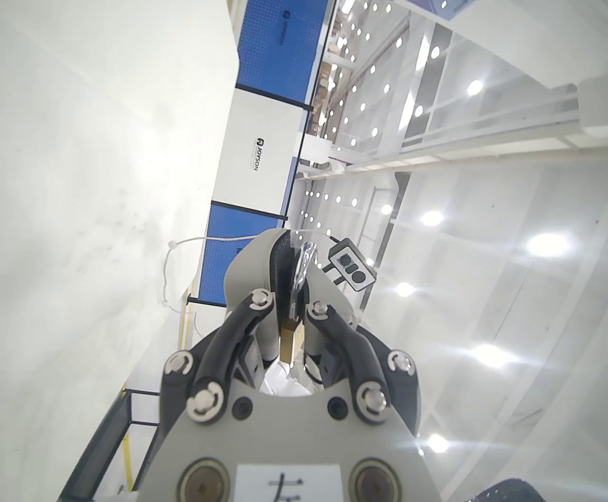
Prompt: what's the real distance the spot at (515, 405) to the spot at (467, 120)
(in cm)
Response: 708.3 cm

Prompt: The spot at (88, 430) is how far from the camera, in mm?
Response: 242 mm

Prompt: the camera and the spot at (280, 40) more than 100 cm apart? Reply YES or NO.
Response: YES

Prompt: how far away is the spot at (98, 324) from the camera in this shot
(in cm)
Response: 22.4 cm

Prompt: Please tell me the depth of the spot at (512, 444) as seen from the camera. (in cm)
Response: 473.3 cm

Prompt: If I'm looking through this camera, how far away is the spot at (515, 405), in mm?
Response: 4725 mm

